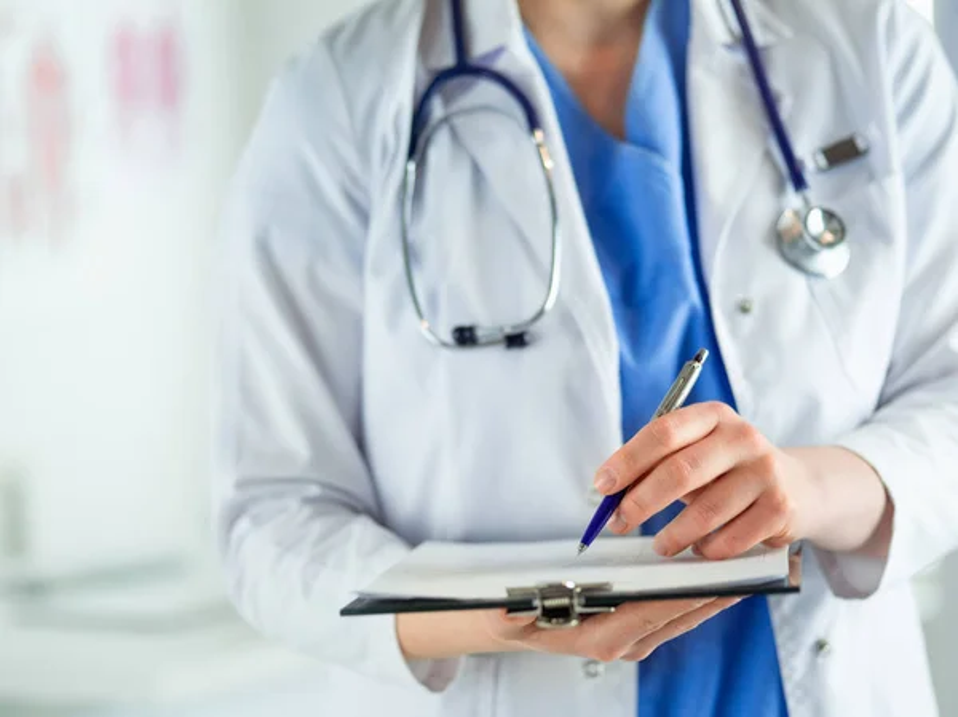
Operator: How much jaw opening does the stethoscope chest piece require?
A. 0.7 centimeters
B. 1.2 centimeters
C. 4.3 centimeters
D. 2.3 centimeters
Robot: C
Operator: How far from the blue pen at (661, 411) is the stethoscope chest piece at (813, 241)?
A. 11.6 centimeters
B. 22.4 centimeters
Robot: B
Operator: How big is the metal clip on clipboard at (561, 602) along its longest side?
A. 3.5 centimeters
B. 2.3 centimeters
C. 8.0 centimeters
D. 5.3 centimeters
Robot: D
